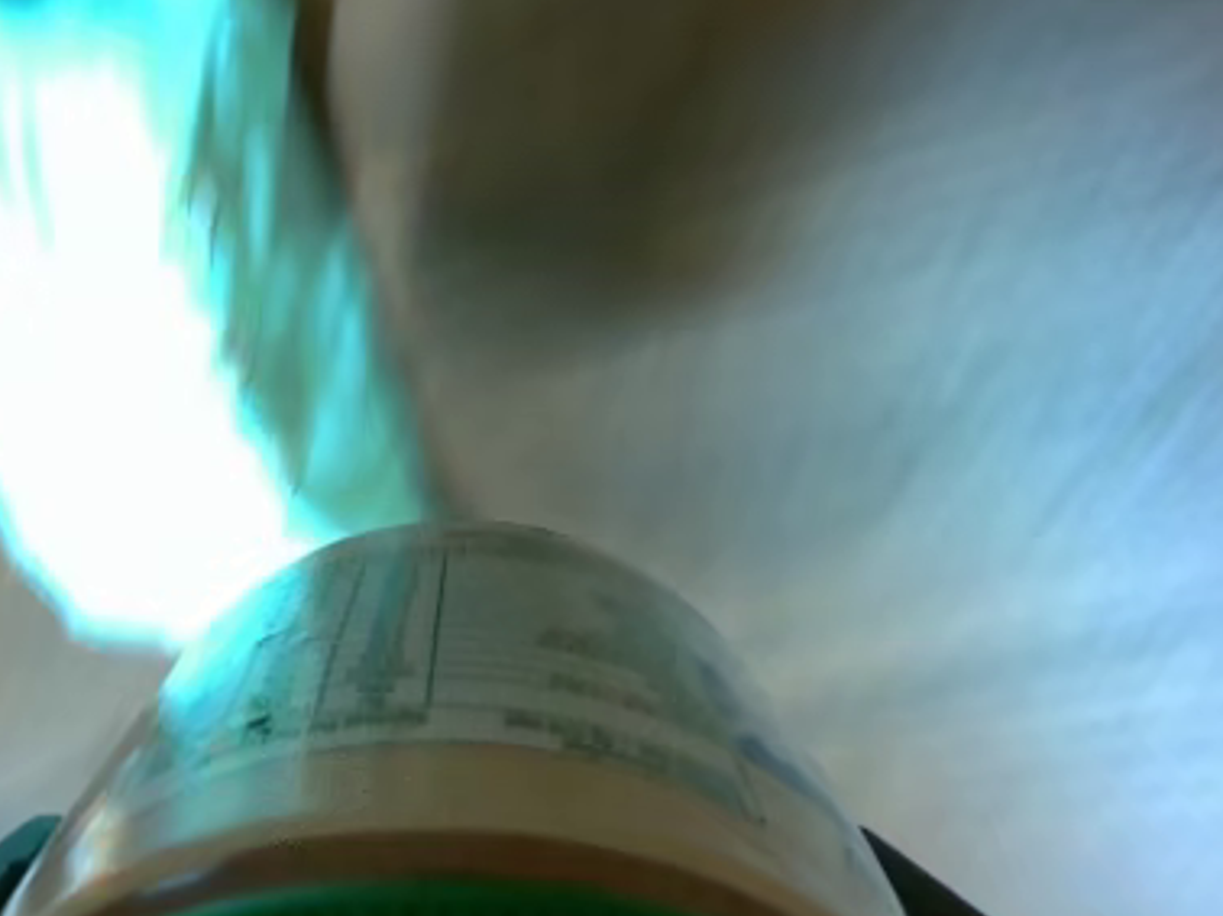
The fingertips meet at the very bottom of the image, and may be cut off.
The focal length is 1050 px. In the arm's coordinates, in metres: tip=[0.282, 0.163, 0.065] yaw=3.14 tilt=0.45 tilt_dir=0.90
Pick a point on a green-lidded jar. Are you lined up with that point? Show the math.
Green-lidded jar: at (457, 849)
Where the gripper would land: (615, 392)
Gap right in the image ≈ 0.004 m
Gap up in the image ≈ 0.035 m, after correcting for the viewing angle (in raw pixels, the point is below the landing spot)
Image right, in the arm's axes = (cos(yaw), sin(yaw)) = (cos(3.14), sin(3.14)) = (-1.000, 0.002)
Image up, in the arm's axes = (-sin(yaw), cos(yaw)) = (-0.002, -1.000)
Move = gap right × image right + gap up × image up = 0.004 × (-1.000, 0.002) + 0.035 × (-0.002, -1.000) = (-0.004, -0.035) m
Goal = tip + move = (0.282, 0.163) + (-0.004, -0.035) = (0.278, 0.128) m
Length of the move = √((-0.004)² + (-0.035)²) = 0.035 m
Lined up (within 0.02 m)? 0.035 ≥ 0.02, so no
